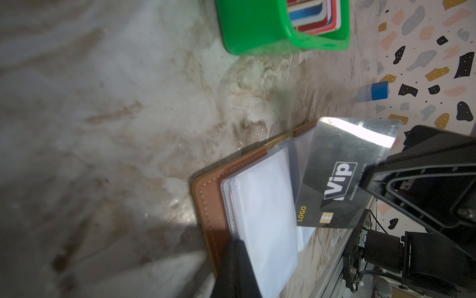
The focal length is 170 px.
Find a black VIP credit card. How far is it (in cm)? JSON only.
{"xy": [351, 144], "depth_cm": 10.8}
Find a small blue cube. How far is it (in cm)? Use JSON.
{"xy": [379, 87], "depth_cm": 41.5}
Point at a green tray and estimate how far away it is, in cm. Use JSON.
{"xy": [260, 32], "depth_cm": 7.1}
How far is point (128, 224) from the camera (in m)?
0.065
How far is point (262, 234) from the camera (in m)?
0.104
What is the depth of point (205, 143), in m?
0.087
